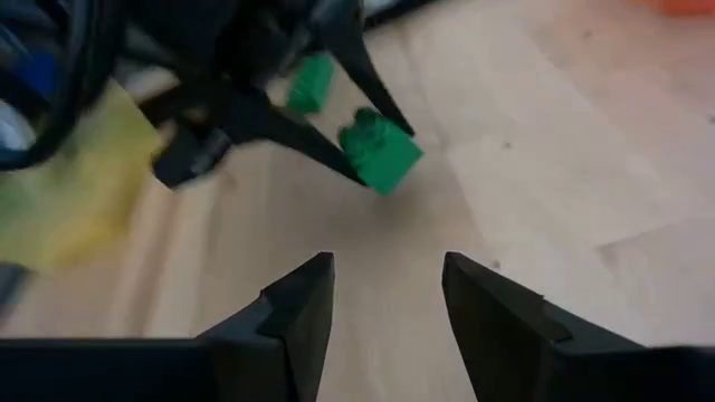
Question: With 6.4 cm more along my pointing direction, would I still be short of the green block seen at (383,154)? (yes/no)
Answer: yes

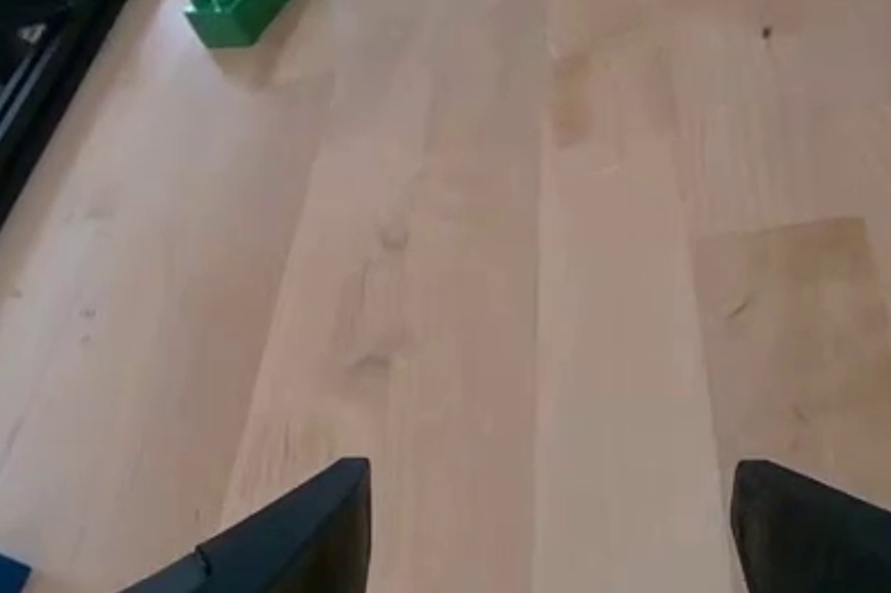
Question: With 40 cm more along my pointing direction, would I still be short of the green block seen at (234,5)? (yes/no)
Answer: no

